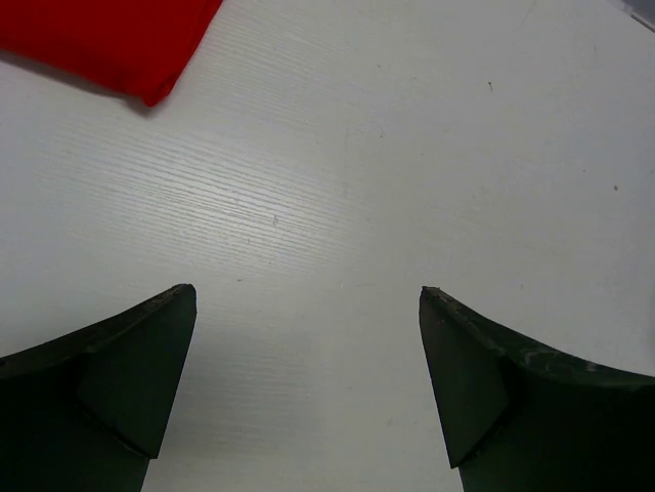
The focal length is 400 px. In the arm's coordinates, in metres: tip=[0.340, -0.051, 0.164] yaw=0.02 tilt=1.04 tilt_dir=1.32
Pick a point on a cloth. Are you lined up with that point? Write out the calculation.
Cloth: pixel (133, 46)
Spot straight below the gripper: (227, 292)
Error right in the picture ≈ -0.068 m
Error up in the picture ≈ 0.152 m
Picture right, in the arm's axes = (cos(yaw), sin(yaw)) = (cos(0.02), sin(0.02)) = (1.000, 0.020)
Picture up, in the arm's axes = (-sin(yaw), cos(yaw)) = (-0.020, 1.000)
Move = error right × picture right + error up × picture up = -0.068 × (1.000, 0.020) + 0.152 × (-0.020, 1.000) = (-0.071, 0.151) m
Target = tip + move = (0.340, -0.051) + (-0.071, 0.151) = (0.269, 0.100) m
Distance to move = √((-0.071)² + 0.151²) = 0.167 m
Lined up (within 0.02 m)? 0.167 ≥ 0.02, so no
